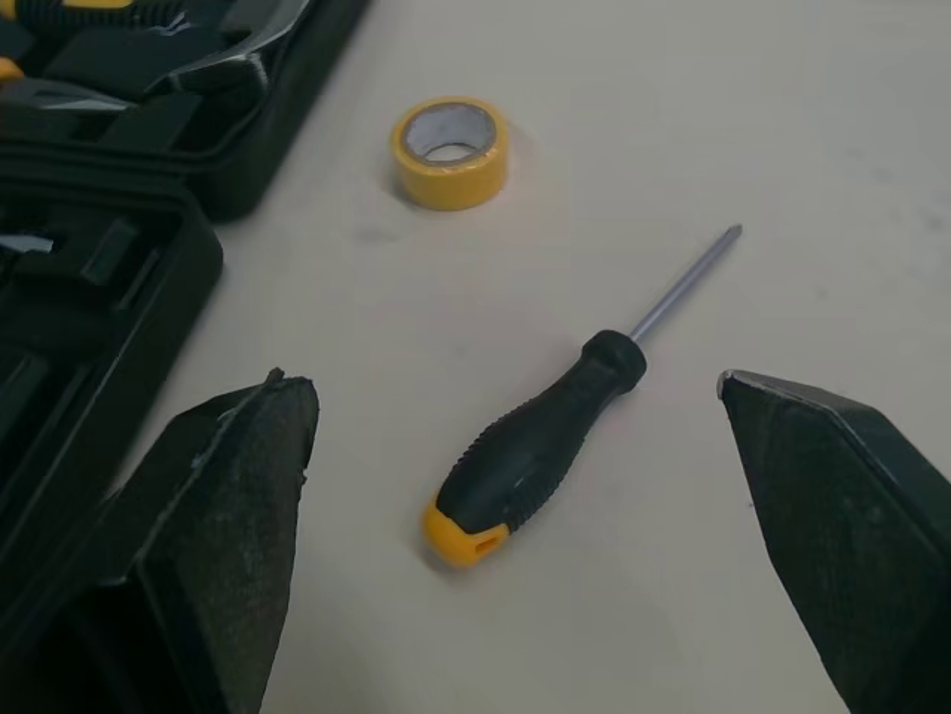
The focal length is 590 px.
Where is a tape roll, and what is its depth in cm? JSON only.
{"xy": [440, 185], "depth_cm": 23.1}
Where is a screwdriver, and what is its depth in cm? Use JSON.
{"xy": [510, 472], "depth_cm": 16.2}
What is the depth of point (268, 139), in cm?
23.8
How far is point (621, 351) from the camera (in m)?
0.182
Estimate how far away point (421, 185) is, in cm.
23.3
